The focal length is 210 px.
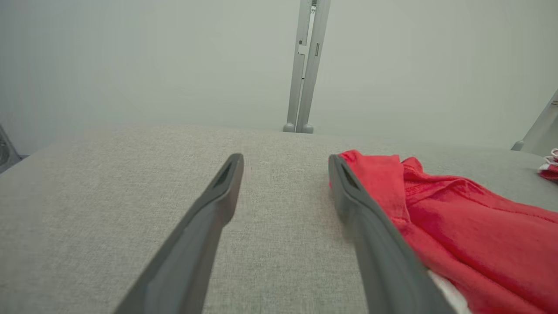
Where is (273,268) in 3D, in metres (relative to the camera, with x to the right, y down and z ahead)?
(-0.004, 0.101, 0.180)

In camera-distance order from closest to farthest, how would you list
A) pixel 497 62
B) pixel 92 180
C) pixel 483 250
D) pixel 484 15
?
pixel 483 250 < pixel 92 180 < pixel 484 15 < pixel 497 62

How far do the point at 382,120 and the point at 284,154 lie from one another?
1.851 ft

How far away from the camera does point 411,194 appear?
0.208m

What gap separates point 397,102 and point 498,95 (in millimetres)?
392

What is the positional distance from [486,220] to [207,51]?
2.201 feet

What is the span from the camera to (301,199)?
248mm

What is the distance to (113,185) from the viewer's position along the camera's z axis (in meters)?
0.245

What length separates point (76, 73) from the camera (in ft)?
1.985

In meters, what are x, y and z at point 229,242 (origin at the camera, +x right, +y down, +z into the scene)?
(-0.046, 0.086, 0.196)

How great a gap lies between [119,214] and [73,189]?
0.267 ft

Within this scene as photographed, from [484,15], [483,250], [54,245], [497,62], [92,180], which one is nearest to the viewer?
[483,250]

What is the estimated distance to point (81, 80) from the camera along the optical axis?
0.616 metres

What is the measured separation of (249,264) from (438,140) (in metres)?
0.912

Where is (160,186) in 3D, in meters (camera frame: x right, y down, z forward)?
(-0.139, 0.042, 0.249)

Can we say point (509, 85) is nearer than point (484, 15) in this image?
No

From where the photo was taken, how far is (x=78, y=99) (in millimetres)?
644

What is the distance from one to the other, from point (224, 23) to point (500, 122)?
1067 mm

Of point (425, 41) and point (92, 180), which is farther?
point (425, 41)

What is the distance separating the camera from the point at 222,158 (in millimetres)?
304

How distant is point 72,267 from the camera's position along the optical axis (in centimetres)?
16.5

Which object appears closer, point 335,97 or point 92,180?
point 92,180

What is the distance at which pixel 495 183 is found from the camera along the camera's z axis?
31.7cm
